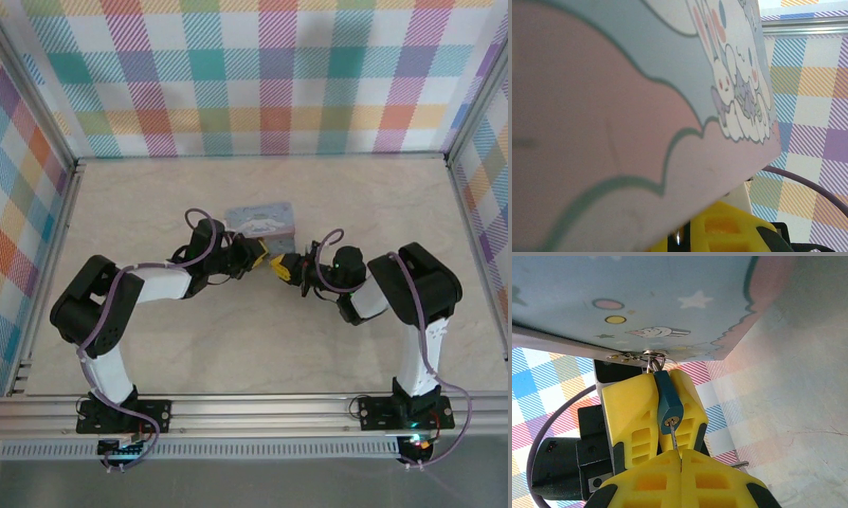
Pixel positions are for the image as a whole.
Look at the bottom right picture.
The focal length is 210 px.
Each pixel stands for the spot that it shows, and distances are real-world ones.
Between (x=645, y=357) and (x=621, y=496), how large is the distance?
0.077 meters

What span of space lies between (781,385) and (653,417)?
0.127 m

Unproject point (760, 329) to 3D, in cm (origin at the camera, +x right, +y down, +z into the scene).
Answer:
(7.3, -4.7, 17.9)

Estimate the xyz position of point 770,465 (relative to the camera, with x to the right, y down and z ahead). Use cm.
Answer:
(13.8, 12.2, 30.2)

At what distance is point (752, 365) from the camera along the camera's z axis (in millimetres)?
232

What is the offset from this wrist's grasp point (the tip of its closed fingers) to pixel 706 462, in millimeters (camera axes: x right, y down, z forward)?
(9, -5, -16)

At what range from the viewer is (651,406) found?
9.9 cm

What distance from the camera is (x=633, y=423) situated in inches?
3.97

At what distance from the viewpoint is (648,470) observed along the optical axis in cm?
7.3

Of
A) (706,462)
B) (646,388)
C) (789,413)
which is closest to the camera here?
(706,462)

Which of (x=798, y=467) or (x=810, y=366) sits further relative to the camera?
(x=798, y=467)

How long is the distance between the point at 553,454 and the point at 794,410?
229mm

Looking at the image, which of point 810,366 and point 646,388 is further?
point 810,366

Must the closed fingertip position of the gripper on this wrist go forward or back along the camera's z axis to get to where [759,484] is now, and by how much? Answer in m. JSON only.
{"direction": "back", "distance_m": 0.030}

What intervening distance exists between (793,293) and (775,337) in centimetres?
4.4

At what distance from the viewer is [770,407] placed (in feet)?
0.728

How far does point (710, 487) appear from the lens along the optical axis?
0.241 ft

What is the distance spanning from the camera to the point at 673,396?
9.8 centimetres

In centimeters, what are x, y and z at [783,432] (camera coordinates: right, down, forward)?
(10.9, 5.1, 21.1)

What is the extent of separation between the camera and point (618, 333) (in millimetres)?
81

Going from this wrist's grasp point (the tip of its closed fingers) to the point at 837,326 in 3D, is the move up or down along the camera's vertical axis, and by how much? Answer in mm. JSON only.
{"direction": "up", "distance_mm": 62}

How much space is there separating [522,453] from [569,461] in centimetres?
74.2

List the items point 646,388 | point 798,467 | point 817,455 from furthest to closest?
1. point 798,467
2. point 817,455
3. point 646,388

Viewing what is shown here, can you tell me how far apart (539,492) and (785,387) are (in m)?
0.252

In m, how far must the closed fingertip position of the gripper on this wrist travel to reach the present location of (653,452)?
0.033

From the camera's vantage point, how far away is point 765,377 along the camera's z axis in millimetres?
208
